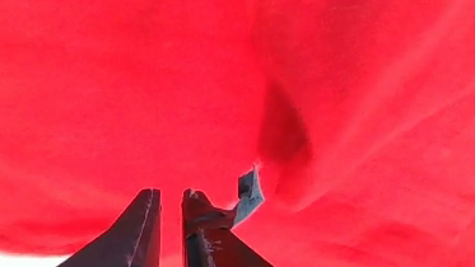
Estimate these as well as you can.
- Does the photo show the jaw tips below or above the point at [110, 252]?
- In the photo, the jaw tips are above the point at [110, 252].
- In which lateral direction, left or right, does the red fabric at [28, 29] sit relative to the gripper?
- Left, I think.
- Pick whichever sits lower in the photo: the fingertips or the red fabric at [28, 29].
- In the photo, the fingertips appear lower than the red fabric at [28, 29].
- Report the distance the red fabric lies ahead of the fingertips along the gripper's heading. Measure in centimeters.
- The red fabric is 6.1 centimeters ahead.
